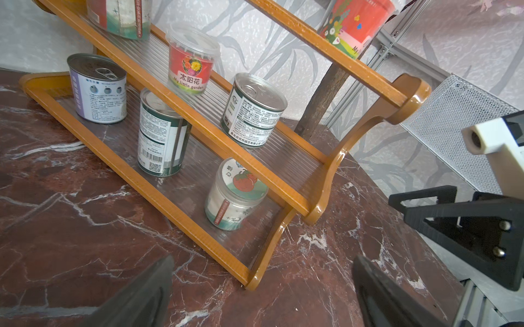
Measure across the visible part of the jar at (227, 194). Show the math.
Physical size ~ 7.1 cm
Edge pixels: (213, 183), (250, 213)
Size in pixels = sqrt((250 - 213)**2 + (213 - 183)**2) = 48 px
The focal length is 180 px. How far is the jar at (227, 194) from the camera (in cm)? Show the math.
Distance from the camera = focal length * physical size / size in pixels = 180 * 7.1 / 48 = 26.6 cm
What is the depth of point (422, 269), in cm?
50.8
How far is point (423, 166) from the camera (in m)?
0.680
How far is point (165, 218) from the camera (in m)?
0.294
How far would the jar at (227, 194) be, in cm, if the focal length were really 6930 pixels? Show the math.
Distance from the camera = focal length * physical size / size in pixels = 6930 * 7.1 / 48 = 1025.1 cm
